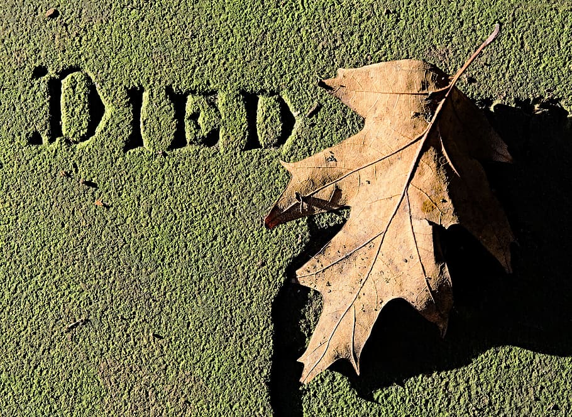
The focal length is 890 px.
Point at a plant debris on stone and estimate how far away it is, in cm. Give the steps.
Pixel: (393, 200)
Edges: (307, 381), (496, 27)
Apparent span = √((496 - 307)² + (381 - 27)²) = 401 px
True span ≈ 16.5 cm
Depth = focal length × true span / apparent span = 890 × 16.5 / 401 = 36.6 cm
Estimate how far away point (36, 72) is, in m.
0.409
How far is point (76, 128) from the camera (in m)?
0.408
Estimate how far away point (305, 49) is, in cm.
40.1
